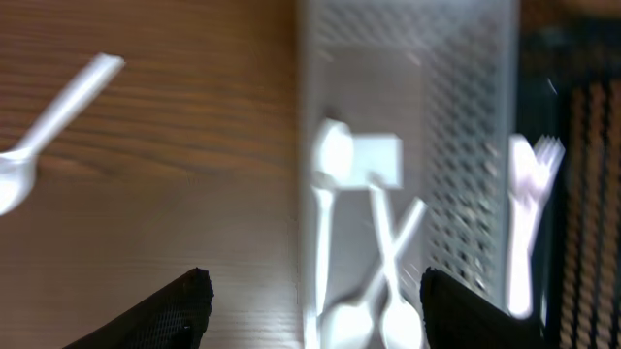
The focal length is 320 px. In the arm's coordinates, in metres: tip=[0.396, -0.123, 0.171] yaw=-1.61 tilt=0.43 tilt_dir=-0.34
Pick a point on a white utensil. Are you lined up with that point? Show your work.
White utensil: pixel (347, 319)
Going straight down, the gripper lands at: (283, 204)
Offset right in the image ≈ 0.057 m
Offset up in the image ≈ -0.103 m
Image right, in the arm's axes = (cos(yaw), sin(yaw)) = (cos(-1.61), sin(-1.61)) = (-0.039, -0.999)
Image up, in the arm's axes = (-sin(yaw), cos(yaw)) = (0.999, -0.039)
Move = offset right × image right + offset up × image up = 0.057 × (-0.039, -0.999) + (-0.103) × (0.999, -0.039) = (-0.105, -0.053) m
New position = tip + move = (0.396, -0.123) + (-0.105, -0.053) = (0.291, -0.176) m
Distance to move = √((-0.105)² + (-0.053)²) = 0.118 m
Lined up (within 0.02 m)? 0.118 ≥ 0.02, so no
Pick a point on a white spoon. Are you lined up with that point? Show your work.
White spoon: pixel (333, 149)
Going straight down, the gripper lands at: (283, 204)
Offset right in the image ≈ 0.041 m
Offset up in the image ≈ 0.048 m
Image right, in the arm's axes = (cos(yaw), sin(yaw)) = (cos(-1.61), sin(-1.61)) = (-0.039, -0.999)
Image up, in the arm's axes = (-sin(yaw), cos(yaw)) = (0.999, -0.039)
Move = offset right × image right + offset up × image up = 0.041 × (-0.039, -0.999) + 0.048 × (0.999, -0.039) = (0.046, -0.043) m
New position = tip + move = (0.396, -0.123) + (0.046, -0.043) = (0.442, -0.166) m
Distance to move = √(0.046² + (-0.043)²) = 0.063 m
Lined up (within 0.02 m)? 0.063 ≥ 0.02, so no
